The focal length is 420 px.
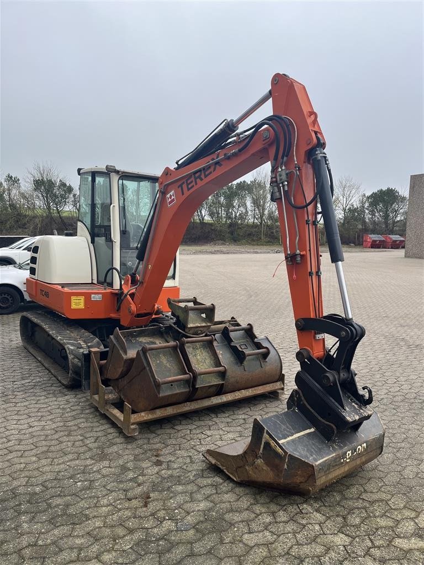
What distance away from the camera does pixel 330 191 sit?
3383mm

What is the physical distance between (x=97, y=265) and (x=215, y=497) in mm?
3943

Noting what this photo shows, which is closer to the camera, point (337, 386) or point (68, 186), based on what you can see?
point (337, 386)

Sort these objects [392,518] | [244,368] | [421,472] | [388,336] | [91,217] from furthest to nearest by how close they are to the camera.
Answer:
[388,336] > [91,217] > [244,368] > [421,472] > [392,518]

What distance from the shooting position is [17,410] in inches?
180

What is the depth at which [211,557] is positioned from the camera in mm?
2518

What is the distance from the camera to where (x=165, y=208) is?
15.3 ft

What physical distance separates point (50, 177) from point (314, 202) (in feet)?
119

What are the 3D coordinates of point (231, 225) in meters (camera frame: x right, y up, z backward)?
(2.21, 6.62, -48.97)

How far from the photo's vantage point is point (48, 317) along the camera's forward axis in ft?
21.3

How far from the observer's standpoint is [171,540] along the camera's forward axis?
8.68 feet

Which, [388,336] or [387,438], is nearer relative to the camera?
[387,438]

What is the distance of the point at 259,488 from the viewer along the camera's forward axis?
10.5ft

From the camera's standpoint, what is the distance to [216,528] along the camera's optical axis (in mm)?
2764

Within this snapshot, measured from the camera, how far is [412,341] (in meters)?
7.95

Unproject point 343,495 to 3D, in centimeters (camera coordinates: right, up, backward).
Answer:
(98, -159, -315)

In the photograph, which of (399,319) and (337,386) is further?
(399,319)

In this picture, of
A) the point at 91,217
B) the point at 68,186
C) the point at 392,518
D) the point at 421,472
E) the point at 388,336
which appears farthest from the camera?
the point at 68,186

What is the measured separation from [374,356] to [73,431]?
486 cm

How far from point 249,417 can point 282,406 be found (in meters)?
0.50

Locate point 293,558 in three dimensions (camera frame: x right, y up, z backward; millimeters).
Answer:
(489, -1650, -2521)

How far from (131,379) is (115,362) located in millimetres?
341

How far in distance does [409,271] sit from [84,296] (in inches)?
827
